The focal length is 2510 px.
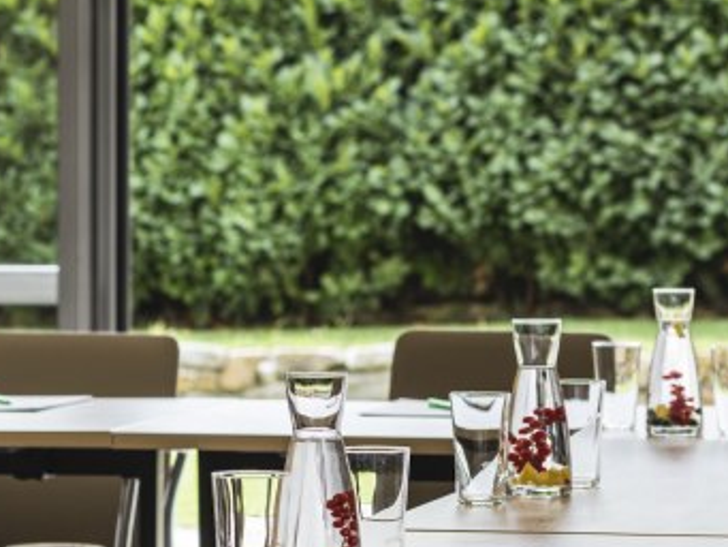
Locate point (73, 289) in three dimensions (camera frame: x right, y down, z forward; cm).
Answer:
(-73, 4, 629)

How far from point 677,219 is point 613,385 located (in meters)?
8.01

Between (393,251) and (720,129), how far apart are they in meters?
1.66

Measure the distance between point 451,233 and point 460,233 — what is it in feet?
0.18

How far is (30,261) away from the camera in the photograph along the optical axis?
6.35 meters

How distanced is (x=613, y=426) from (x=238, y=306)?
321 inches

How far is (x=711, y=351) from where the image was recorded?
3941 mm

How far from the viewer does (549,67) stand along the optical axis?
1176 centimetres

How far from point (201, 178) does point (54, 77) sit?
5497mm

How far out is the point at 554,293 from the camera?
40.0ft

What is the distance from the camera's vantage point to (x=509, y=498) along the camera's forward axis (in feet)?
10.2

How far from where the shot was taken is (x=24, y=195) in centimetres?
636

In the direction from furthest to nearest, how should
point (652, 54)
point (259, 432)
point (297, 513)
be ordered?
point (652, 54), point (259, 432), point (297, 513)

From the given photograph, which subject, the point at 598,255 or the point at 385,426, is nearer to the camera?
the point at 385,426

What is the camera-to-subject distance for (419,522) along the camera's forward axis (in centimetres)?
289

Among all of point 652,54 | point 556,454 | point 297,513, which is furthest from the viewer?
point 652,54

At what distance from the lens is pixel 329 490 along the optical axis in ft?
7.55

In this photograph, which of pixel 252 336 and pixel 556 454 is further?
pixel 252 336

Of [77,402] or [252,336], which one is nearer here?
[77,402]

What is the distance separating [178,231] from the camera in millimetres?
11897

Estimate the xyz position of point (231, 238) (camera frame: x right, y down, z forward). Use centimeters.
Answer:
(-63, -17, 1192)

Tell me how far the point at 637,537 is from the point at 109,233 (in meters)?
3.74

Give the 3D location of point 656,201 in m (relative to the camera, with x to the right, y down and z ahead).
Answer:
(1.37, -0.34, 11.79)
